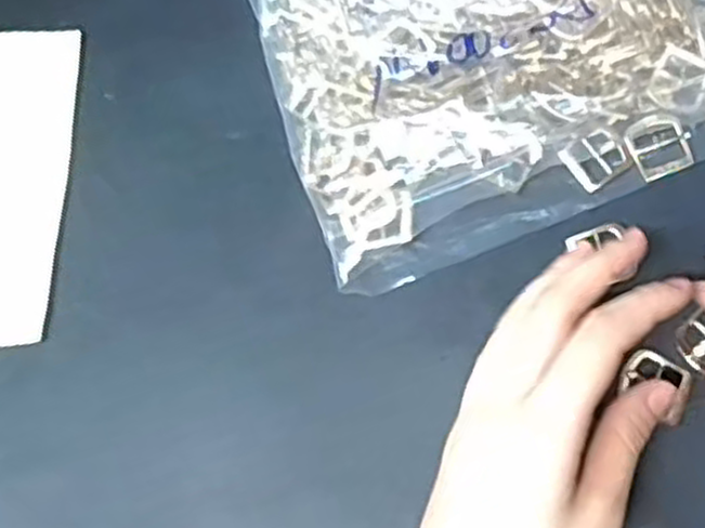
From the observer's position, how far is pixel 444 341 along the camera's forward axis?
0.347m

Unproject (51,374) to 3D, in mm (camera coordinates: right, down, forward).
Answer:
(-115, 42, 382)

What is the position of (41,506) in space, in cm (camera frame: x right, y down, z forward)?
(-11.2, 9.0, 36.9)

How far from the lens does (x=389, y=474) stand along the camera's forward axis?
33.9 centimetres

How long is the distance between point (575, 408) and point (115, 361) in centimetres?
19.5

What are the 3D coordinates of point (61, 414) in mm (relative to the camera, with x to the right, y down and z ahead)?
(-109, 57, 376)

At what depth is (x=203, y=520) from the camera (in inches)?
13.92

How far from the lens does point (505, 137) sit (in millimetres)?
361

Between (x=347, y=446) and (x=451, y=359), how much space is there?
51 mm

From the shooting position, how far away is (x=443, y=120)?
1.191 ft

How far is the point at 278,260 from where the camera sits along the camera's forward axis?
0.372 m

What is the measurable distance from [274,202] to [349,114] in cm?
5.0

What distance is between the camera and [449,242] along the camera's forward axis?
361mm

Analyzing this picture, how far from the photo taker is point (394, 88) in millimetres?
362

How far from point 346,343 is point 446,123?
101 mm

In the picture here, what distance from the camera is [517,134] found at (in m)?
0.360
